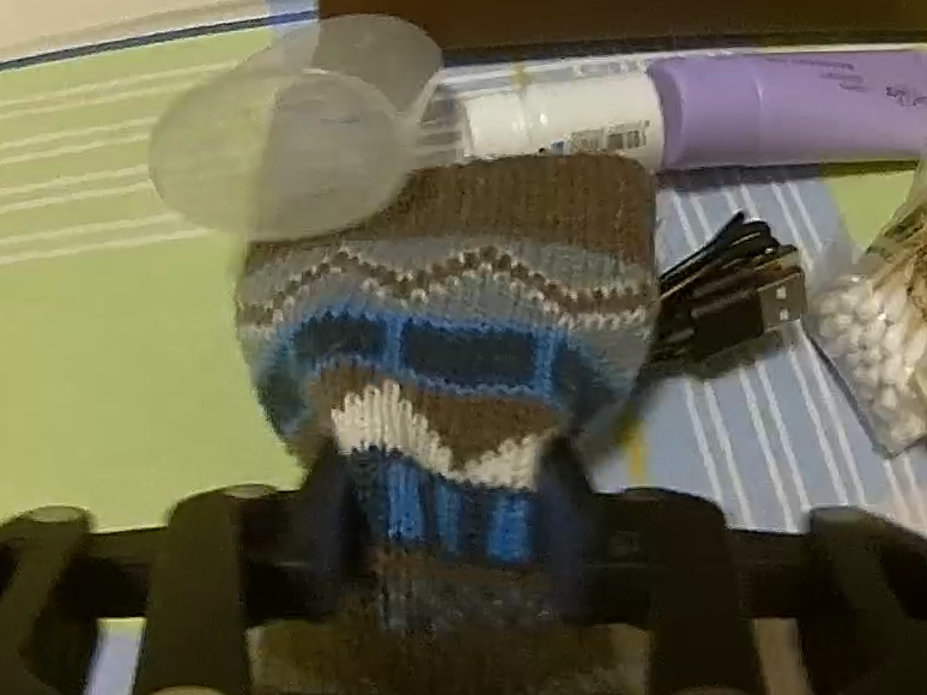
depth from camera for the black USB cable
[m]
Approx. 0.187 m
